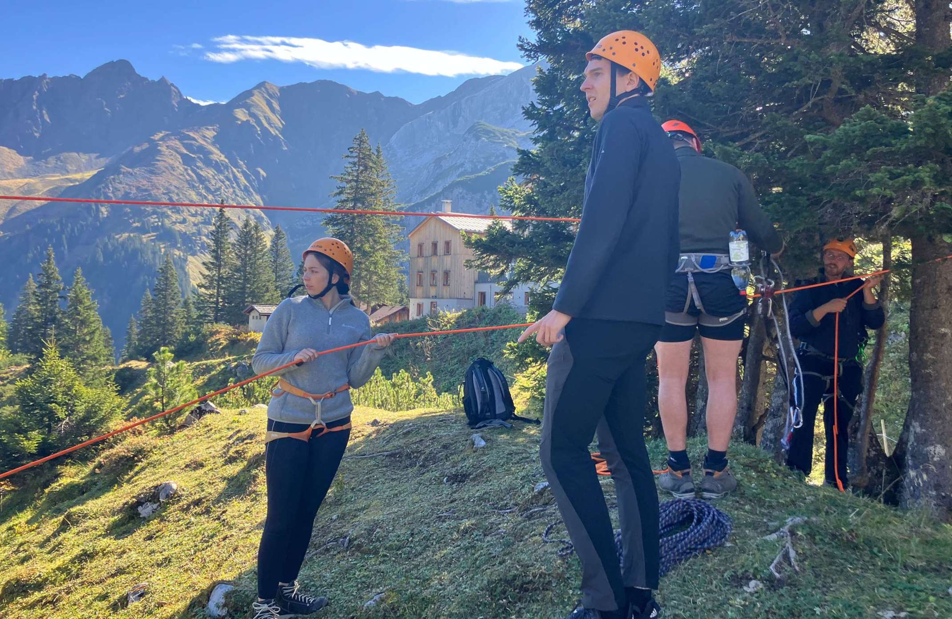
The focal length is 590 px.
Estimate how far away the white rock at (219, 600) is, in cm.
458.6
